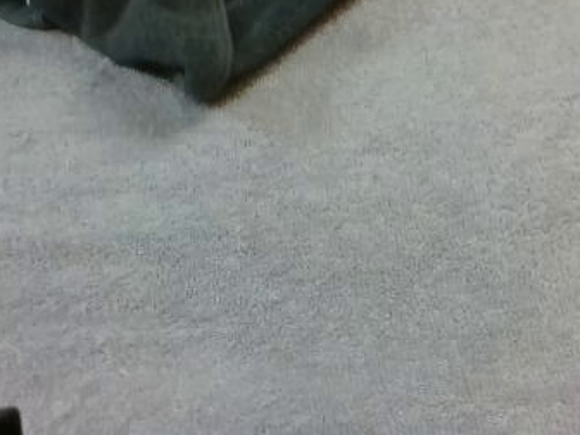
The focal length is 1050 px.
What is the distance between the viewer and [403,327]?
42.6 centimetres

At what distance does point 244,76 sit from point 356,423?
0.745ft

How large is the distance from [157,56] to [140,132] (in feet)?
0.15

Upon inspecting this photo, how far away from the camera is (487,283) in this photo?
1.432ft

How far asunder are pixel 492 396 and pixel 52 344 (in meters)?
0.18

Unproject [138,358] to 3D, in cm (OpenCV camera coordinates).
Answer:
(-6.1, 5.7, 43.0)

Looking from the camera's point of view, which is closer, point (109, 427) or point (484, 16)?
point (109, 427)

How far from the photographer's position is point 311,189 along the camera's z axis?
0.49 metres

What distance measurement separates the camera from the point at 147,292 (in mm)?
455

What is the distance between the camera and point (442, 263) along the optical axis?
44.8cm

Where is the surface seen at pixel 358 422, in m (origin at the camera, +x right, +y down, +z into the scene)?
(0.026, 0.078, 0.395)

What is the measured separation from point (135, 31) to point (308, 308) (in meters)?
0.20

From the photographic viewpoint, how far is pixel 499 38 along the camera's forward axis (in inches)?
21.88

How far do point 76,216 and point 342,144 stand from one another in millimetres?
130

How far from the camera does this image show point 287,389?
410mm

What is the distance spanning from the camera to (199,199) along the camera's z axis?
1.620 ft

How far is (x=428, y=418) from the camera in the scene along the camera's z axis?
393 mm

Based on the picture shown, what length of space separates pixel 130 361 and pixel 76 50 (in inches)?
8.93

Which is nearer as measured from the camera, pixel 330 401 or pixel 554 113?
pixel 330 401

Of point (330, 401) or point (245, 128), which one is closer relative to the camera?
point (330, 401)

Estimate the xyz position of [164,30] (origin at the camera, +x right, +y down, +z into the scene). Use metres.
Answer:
(-0.064, -0.096, 0.548)
